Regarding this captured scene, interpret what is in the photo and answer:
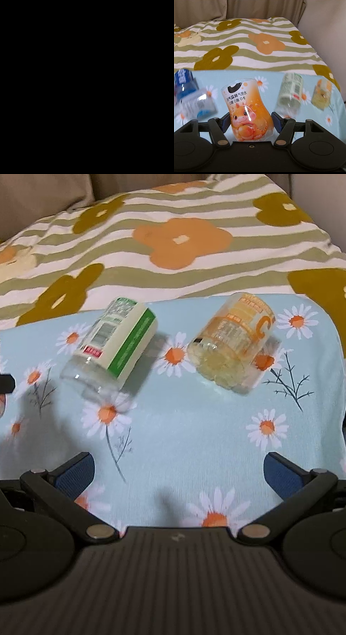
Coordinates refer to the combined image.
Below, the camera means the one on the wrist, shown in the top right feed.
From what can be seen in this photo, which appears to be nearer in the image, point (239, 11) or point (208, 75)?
point (208, 75)

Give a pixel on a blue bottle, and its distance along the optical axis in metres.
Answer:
(185, 83), 0.191 metres

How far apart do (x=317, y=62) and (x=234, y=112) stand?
0.66 metres

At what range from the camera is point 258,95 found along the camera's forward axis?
0.420 ft

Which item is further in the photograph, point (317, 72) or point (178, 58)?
point (178, 58)

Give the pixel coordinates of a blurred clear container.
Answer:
(198,104)

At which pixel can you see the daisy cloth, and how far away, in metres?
(267, 92), 0.275 metres

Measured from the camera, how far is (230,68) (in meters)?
0.50

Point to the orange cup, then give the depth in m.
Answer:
(249, 112), 0.113 m

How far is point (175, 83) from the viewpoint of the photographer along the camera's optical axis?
0.19m

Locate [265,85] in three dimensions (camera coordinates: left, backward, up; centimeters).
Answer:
(-1.7, -28.7, 0.2)

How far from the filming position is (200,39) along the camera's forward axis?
66.7 cm

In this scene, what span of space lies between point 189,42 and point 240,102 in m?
0.85

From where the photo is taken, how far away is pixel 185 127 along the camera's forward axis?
0.222 feet

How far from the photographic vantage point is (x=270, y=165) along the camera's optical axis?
40 mm

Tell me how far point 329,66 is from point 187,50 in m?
1.22

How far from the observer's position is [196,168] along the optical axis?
29mm

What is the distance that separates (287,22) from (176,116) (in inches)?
48.17

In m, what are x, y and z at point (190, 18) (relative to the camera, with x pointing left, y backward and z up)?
(0.869, -0.822, 0.915)

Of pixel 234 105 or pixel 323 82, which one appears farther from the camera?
pixel 323 82

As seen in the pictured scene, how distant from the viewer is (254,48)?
623 mm
